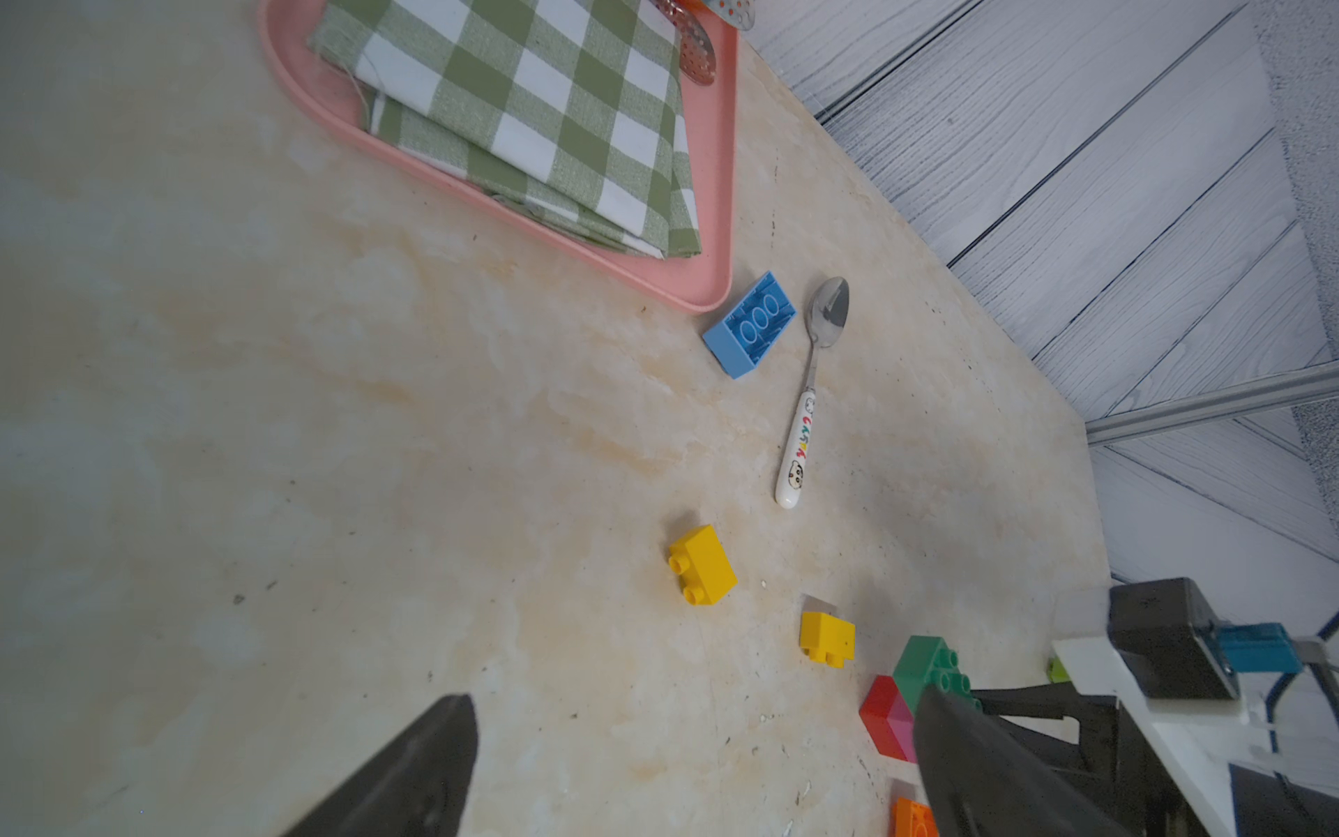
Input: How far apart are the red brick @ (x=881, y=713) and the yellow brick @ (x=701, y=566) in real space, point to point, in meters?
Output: In the real scene, the red brick @ (x=881, y=713) and the yellow brick @ (x=701, y=566) are separated by 0.158 meters, point to point.
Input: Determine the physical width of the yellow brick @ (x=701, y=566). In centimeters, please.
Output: The estimated width of the yellow brick @ (x=701, y=566) is 2.6 centimeters.
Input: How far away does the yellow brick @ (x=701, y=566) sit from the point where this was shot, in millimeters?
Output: The yellow brick @ (x=701, y=566) has a depth from the camera of 228 millimeters.
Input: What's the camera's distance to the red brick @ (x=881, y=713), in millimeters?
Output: The distance between the lens and the red brick @ (x=881, y=713) is 285 millimeters.
